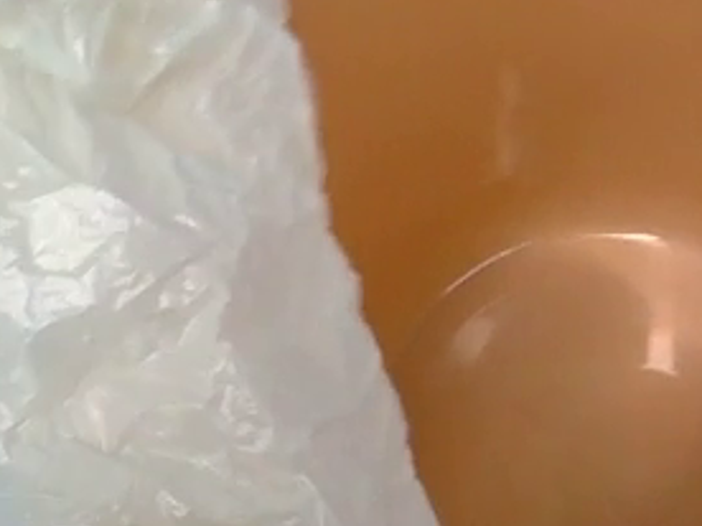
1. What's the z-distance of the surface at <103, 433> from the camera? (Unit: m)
0.156 m
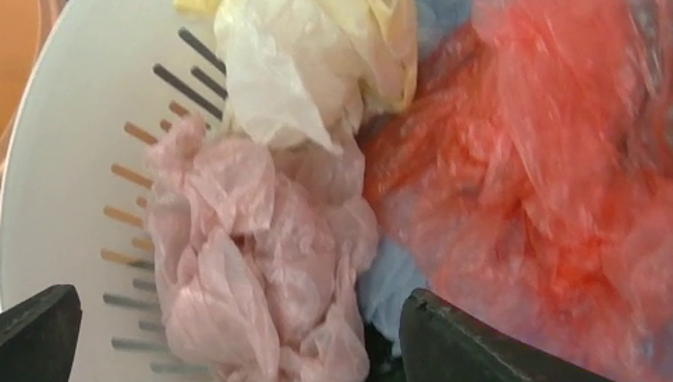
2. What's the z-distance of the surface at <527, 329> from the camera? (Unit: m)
0.261 m
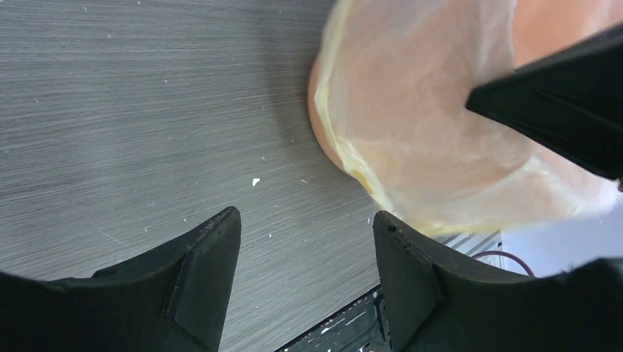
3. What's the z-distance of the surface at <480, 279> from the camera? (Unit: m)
0.065 m
